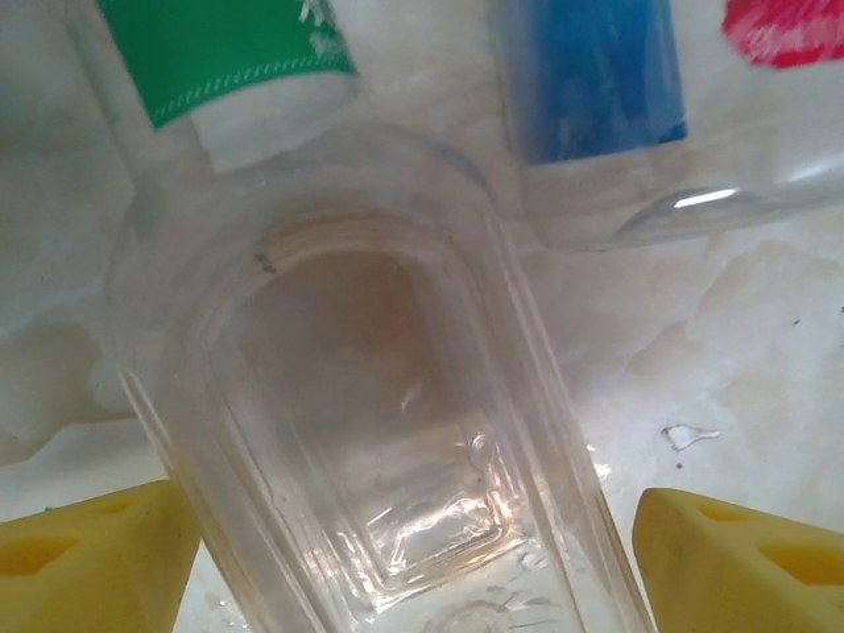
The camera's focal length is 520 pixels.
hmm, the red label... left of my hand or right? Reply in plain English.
I'm going with right.
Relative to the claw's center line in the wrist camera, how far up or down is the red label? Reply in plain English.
That's 0.076 metres up, gripper frame.
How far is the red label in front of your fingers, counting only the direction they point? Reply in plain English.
0.008 metres forward.
